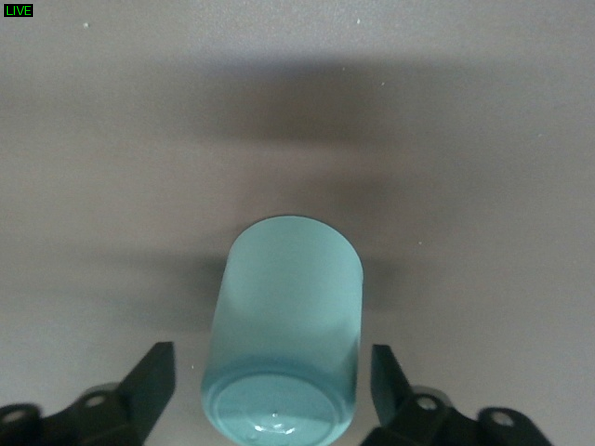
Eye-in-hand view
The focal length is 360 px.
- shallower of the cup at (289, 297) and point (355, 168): the cup at (289, 297)
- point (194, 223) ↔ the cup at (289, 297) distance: 7.7 cm
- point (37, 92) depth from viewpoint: 16.1 cm
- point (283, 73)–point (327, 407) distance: 12.9 cm
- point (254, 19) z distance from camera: 14.1 cm
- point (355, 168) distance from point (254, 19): 7.5 cm
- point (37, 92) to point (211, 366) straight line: 14.4 cm
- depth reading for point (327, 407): 12.2 cm
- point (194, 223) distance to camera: 18.7 cm
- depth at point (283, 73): 15.0 cm
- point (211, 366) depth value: 12.6 cm
